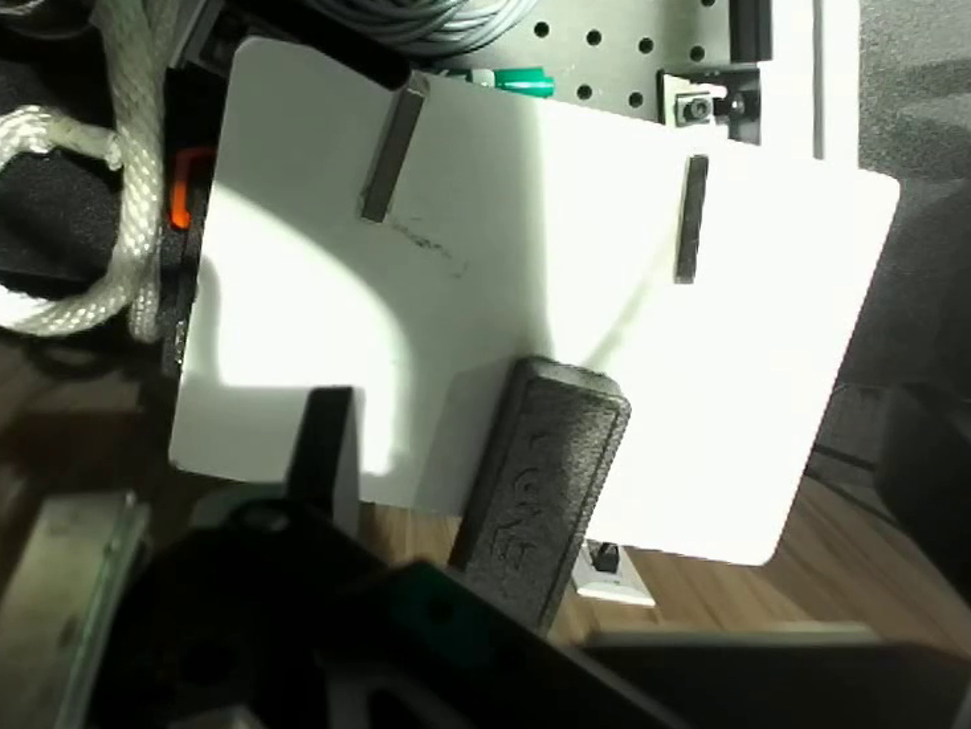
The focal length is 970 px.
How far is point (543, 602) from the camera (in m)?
0.453
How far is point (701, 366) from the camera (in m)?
0.459
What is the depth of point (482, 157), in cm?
42.4
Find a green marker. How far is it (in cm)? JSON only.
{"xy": [521, 81], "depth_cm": 44.9}
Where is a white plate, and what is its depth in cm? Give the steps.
Pixel: (743, 399)
Edges: (203, 249), (836, 375)
Span in pixels = sqrt((836 - 203)^2 + (375 - 249)^2) = 645 px
Actual span ≈ 30.2 cm
Distance = focal length * actual span / span in pixels = 970 * 30.2 / 645 = 45.4 cm
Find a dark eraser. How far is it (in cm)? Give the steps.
Pixel: (537, 491)
Edges: (478, 472), (592, 510)
Span in pixels = sqrt((592 - 478)^2 + (510 - 472)^2) = 120 px
Actual span ≈ 5.5 cm
Distance = focal length * actual span / span in pixels = 970 * 5.5 / 120 = 44.5 cm
